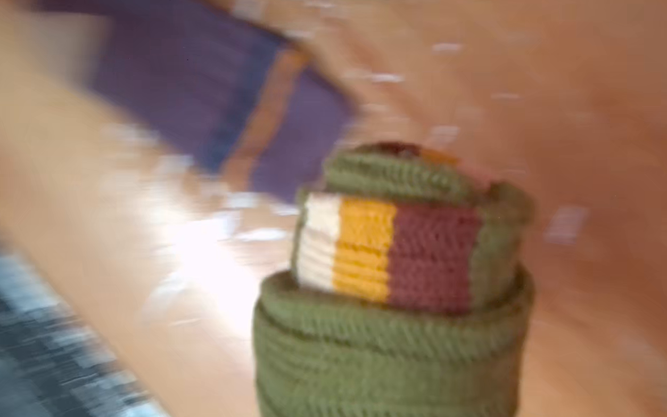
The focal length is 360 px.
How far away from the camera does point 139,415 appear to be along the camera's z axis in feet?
0.866

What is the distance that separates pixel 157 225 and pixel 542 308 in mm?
270

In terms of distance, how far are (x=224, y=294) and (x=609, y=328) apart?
26.9 cm

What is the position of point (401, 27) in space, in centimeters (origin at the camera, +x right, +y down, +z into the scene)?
(4.7, -11.3, 24.2)

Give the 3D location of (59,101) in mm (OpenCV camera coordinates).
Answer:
(-180, -66, 267)

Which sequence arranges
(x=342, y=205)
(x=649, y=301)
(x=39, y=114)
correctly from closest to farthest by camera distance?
(x=342, y=205), (x=649, y=301), (x=39, y=114)

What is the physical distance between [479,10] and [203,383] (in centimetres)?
30.4

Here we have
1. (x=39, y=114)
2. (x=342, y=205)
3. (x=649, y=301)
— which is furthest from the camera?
(x=39, y=114)

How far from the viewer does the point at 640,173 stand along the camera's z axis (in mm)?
223

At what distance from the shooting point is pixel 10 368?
0.900 ft

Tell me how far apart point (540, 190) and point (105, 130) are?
0.296m

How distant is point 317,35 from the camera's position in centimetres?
24.8

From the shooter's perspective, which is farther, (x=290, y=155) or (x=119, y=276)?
(x=119, y=276)

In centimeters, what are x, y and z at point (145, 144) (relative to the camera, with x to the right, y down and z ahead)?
(-12.4, -3.9, 26.1)

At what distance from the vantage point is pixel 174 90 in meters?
0.248

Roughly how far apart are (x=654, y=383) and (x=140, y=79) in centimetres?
39.8

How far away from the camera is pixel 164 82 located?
24.8 cm

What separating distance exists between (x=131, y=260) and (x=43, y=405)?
0.116 m

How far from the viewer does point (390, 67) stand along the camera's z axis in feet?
0.796

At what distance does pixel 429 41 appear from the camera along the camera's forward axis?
24.0 cm

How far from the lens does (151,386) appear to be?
0.261 metres

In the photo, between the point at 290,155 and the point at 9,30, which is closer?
the point at 290,155

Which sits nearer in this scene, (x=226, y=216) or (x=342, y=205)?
(x=342, y=205)
